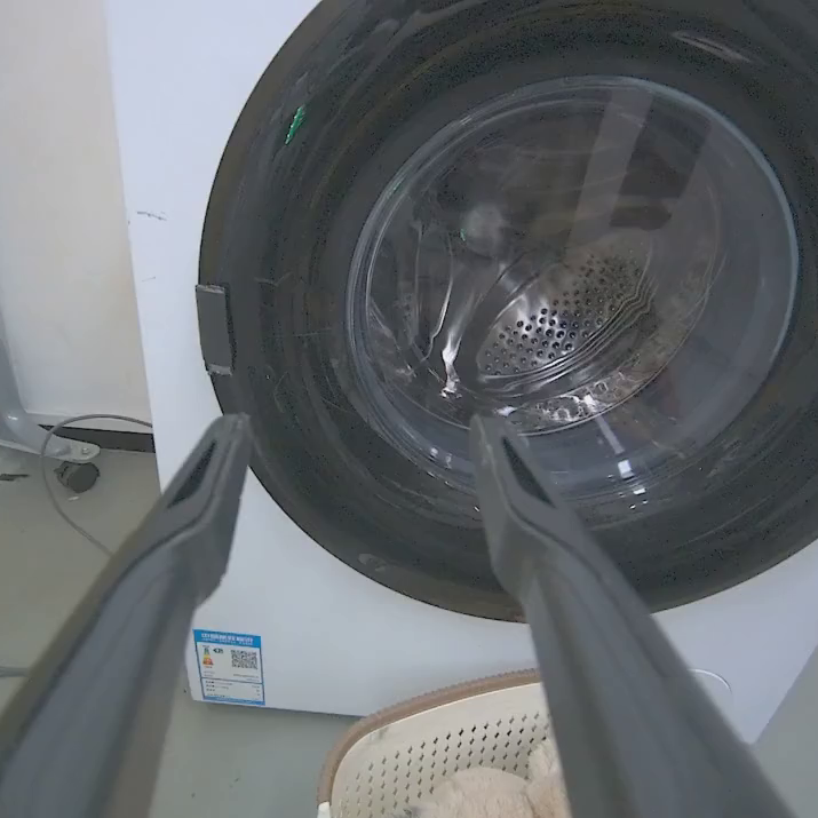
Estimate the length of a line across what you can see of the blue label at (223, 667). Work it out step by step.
True span ≈ 7.1 cm
Opposite edges: (197, 667), (263, 667)
Span in pixels = 263 - 197 = 66 px
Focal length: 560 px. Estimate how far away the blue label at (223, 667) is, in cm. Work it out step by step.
Depth = focal length * true span / span in pixels = 560 * 7.1 / 66 = 60.2 cm
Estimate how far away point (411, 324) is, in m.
0.44
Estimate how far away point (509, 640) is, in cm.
52.5
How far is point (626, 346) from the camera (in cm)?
44.9
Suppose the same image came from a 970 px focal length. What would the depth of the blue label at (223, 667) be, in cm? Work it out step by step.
Depth = focal length * true span / span in pixels = 970 * 7.1 / 66 = 104.3 cm
